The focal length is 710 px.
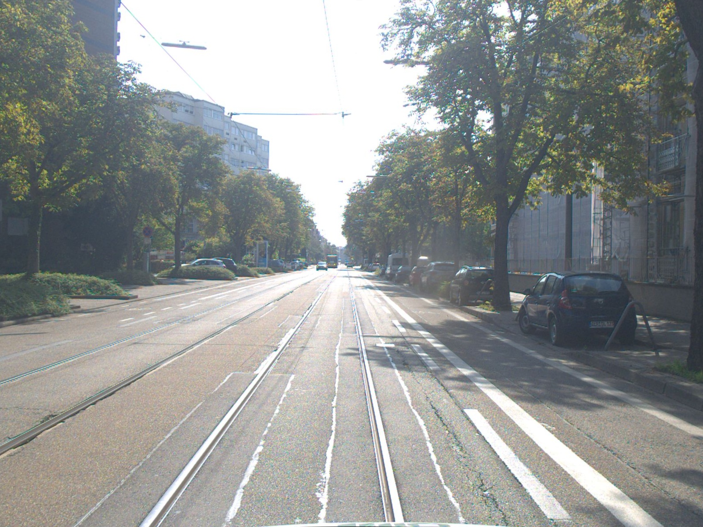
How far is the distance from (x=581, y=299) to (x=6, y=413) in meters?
11.2

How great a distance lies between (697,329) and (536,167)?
15247 millimetres

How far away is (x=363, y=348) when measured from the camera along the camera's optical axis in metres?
13.5

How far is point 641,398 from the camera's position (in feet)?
29.0

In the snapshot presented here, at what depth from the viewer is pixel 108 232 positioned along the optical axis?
48.6m

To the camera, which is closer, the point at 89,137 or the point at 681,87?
the point at 681,87

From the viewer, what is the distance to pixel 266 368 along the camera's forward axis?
10.4 meters

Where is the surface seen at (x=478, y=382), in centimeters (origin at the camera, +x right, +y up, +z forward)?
(169, -151, 946)

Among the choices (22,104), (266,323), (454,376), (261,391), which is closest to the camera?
(261,391)

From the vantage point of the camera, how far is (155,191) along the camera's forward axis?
3700cm

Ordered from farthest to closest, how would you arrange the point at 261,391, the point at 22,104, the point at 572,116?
the point at 572,116 > the point at 22,104 > the point at 261,391

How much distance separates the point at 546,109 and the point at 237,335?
1184cm

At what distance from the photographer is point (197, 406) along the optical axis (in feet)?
24.4

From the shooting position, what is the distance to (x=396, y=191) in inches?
2029

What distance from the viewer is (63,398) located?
309 inches

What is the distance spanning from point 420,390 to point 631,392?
9.50 feet

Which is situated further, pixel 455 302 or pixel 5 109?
pixel 455 302

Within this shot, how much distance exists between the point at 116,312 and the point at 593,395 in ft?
55.0

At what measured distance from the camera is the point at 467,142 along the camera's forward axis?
25.2 m

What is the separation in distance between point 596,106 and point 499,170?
3.96 m

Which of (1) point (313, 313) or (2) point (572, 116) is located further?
(2) point (572, 116)

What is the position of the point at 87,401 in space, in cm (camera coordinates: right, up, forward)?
(-288, -143, 776)

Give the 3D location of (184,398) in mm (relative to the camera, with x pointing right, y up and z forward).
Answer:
(-1862, -1439, 7934)
